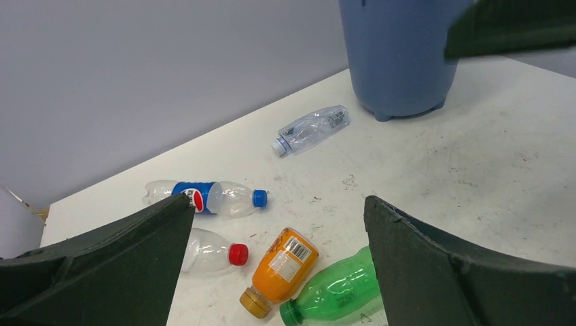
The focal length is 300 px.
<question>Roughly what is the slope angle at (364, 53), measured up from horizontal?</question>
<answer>85 deg</answer>
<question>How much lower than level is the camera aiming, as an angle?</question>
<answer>43 deg</answer>
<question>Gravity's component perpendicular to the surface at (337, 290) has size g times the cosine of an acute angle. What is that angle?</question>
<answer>28 deg</answer>
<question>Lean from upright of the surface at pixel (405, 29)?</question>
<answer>6 deg</answer>
